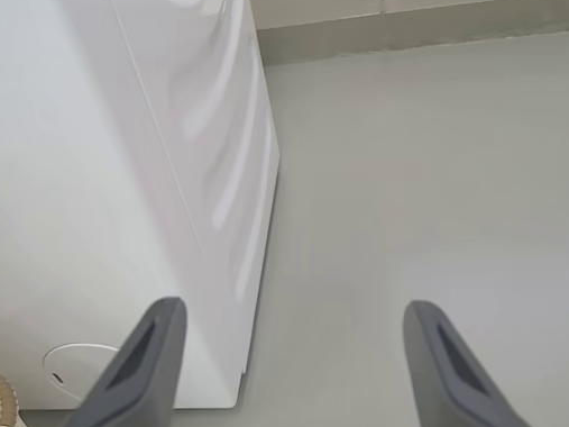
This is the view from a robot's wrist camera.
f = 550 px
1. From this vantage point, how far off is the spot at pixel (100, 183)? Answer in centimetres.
32.5 cm
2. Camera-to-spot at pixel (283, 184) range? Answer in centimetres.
73.7 cm
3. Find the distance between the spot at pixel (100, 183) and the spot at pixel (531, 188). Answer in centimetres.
51.5 cm
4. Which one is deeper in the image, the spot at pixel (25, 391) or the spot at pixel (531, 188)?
the spot at pixel (531, 188)
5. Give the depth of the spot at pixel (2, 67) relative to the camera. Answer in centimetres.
28.0 cm
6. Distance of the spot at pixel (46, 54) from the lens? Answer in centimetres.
27.3 cm
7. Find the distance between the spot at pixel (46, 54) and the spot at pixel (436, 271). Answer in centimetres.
44.0 cm
